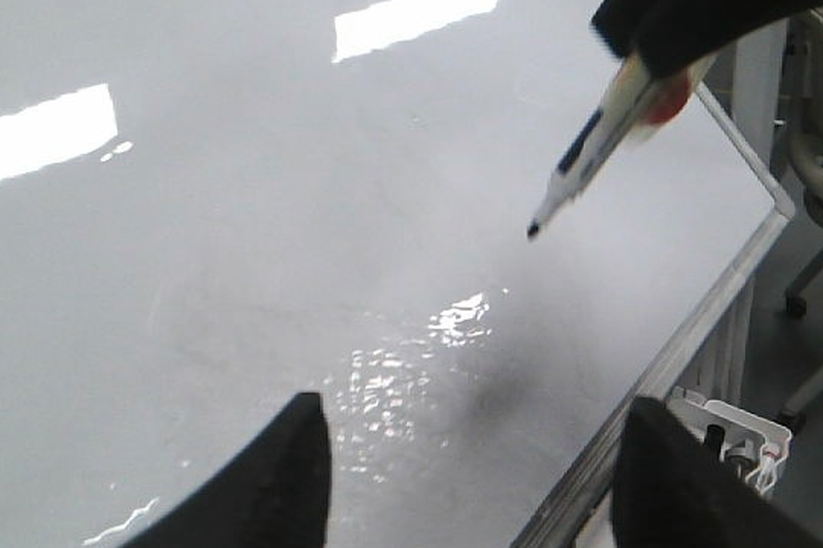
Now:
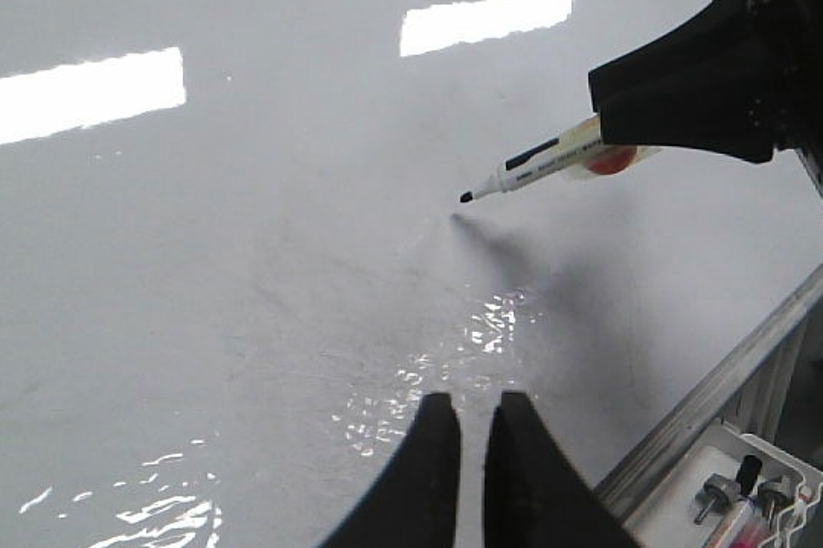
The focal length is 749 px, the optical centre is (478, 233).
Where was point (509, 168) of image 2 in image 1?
moved
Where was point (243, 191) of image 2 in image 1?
[156, 253]
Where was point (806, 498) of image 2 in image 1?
[775, 455]
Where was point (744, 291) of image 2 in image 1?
[682, 269]
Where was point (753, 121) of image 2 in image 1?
moved
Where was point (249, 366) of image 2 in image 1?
[183, 430]
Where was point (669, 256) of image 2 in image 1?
[604, 247]
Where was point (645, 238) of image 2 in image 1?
[578, 233]
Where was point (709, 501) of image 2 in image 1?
hidden
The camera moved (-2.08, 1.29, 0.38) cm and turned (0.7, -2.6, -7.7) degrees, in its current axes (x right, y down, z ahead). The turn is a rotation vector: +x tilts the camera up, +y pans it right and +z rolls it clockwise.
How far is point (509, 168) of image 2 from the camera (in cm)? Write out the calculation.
In image 1: it moved, so can't triangulate
Estimated depth ≈ 35.9 cm
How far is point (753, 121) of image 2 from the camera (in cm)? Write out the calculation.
In image 1: it moved, so can't triangulate
Estimated depth ≈ 31.7 cm
